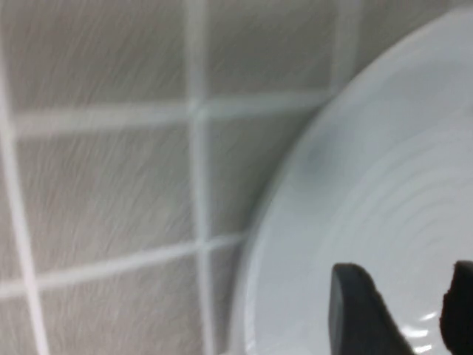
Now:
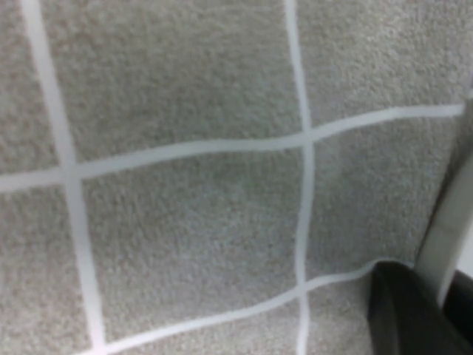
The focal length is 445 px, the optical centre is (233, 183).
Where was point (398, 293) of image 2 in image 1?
on the gripper
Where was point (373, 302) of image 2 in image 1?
on the gripper
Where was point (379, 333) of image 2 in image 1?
on the gripper
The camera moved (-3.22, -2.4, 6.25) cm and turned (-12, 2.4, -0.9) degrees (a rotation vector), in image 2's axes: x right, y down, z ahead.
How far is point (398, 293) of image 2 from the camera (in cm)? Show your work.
Match in image 1: it moves with the camera, so can't triangulate
Depth by eye ~ 9.3 cm
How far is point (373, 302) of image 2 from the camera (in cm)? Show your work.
Match in image 1: it moves with the camera, so can't triangulate
Depth by eye ~ 10.8 cm
